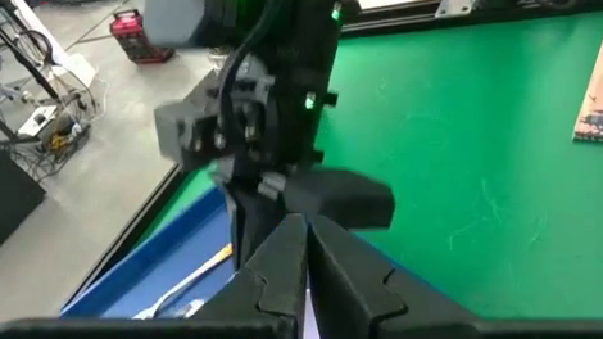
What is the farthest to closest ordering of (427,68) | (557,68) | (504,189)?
(427,68) > (557,68) > (504,189)

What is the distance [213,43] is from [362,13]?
62.7cm

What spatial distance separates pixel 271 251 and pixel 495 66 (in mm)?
561

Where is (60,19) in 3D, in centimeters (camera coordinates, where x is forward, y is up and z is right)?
(563.0, 214.8, -345.6)

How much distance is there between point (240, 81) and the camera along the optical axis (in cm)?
26.2

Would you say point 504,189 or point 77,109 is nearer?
point 504,189

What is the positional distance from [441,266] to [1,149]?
9.591 feet

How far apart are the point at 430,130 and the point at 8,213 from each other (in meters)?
2.869

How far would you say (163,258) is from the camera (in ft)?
1.667

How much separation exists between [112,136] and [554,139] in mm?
3065

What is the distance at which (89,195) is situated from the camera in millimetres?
2540

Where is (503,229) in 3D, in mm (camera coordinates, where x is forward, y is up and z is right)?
(394, -54, 183)

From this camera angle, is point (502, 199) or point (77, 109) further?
point (77, 109)

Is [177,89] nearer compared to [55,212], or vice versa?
[55,212]

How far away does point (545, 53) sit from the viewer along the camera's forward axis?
53.8cm

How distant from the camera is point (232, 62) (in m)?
0.234

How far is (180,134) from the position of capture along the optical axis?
236 mm

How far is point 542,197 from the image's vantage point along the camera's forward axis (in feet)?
1.323

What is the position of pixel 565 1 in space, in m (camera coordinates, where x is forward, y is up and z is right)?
(0.568, 0.222, 0.347)

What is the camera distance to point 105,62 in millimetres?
4189

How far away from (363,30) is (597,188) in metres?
0.465

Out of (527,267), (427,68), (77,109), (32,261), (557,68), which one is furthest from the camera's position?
(77,109)

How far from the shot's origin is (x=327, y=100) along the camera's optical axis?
0.288 m
